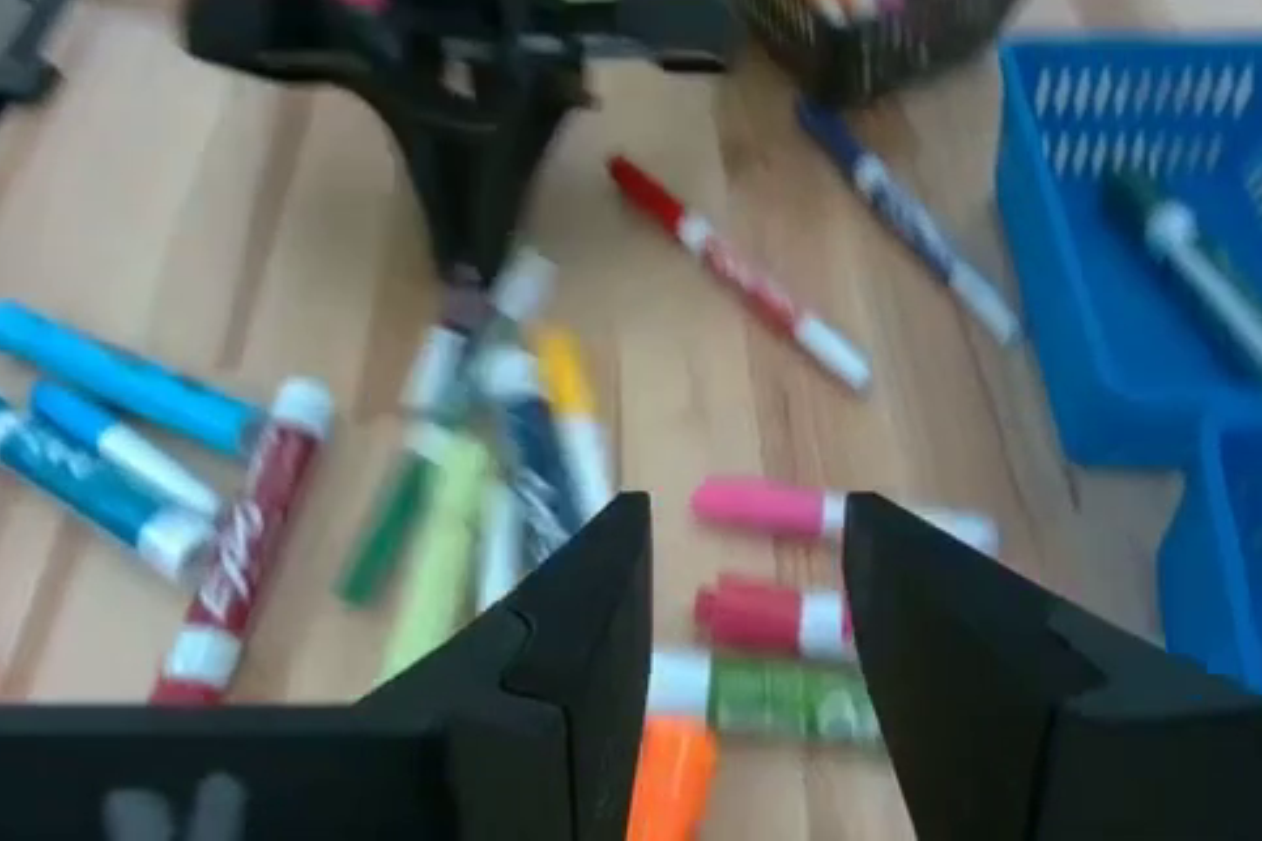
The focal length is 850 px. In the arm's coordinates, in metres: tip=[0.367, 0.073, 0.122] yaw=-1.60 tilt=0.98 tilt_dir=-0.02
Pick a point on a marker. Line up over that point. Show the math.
Marker: at (1211, 280)
Going straight down, the gripper lands at: (719, 742)
Offset right in the image: about 0.170 m
Offset up in the image: about 0.144 m
Image right, in the arm's axes = (cos(yaw), sin(yaw)) = (cos(-1.60), sin(-1.60)) = (-0.029, -1.000)
Image up, in the arm's axes = (-sin(yaw), cos(yaw)) = (1.000, -0.029)
Move = offset right * image right + offset up * image up = 0.170 * (-0.029, -1.000) + 0.144 * (1.000, -0.029) = (0.139, -0.174) m
New position = tip + move = (0.367, 0.073) + (0.139, -0.174) = (0.506, -0.101) m
Length of the move = sqrt(0.139^2 + (-0.174)^2) = 0.223 m
Lined up before the move (within 0.02 m)? 0.223 >= 0.02, so no
